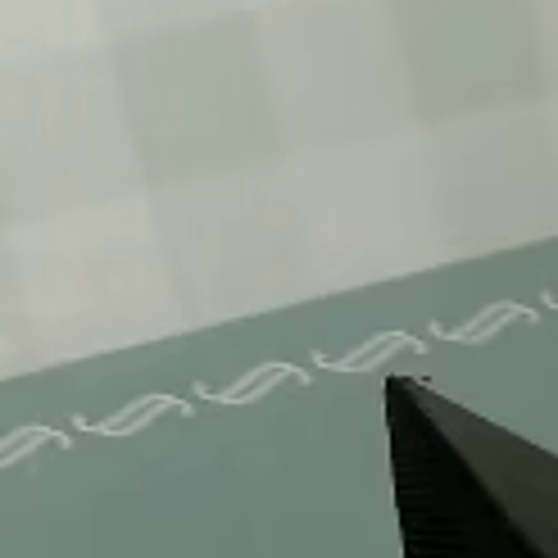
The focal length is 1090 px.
Input: Please tell me the depth of the spot at [319, 52] as seen from the camera.
(A) 11.8 inches
(B) 5.6 inches
(C) 25.0 inches
Output: (A)
Input: Please tell me the depth of the spot at [215, 505] as seen from the camera.
(A) 6.4 inches
(B) 1.8 inches
(C) 3.4 inches
(D) 12.3 inches
Output: (D)
Input: Please tell me the depth of the spot at [29, 492] as seen from the camera.
(A) 11.8 inches
(B) 5.6 inches
Output: (A)
Input: Please tell me the depth of the spot at [406, 142] as seen from the camera.
(A) 48.5 inches
(B) 19.3 inches
(C) 30.6 inches
(D) 12.2 inches
Output: (D)
Input: Please tell me the depth of the spot at [79, 70] as seen from the camera.
(A) 11.2 inches
(B) 22.9 inches
Output: (A)
Input: Please tell me the depth of the spot at [523, 47] as seen from the camera.
(A) 12.4 inches
(B) 8.7 inches
(C) 25.0 inches
(D) 17.6 inches
Output: (A)
Input: For this image, determine the depth of the spot at [242, 442].
(A) 8.5 inches
(B) 17.8 inches
(C) 12.3 inches
Output: (C)
Input: I'd like to know the distance between the spot at [215, 505] and the spot at [29, 492].
(A) 2.1 inches
(B) 1.2 inches
Output: (A)
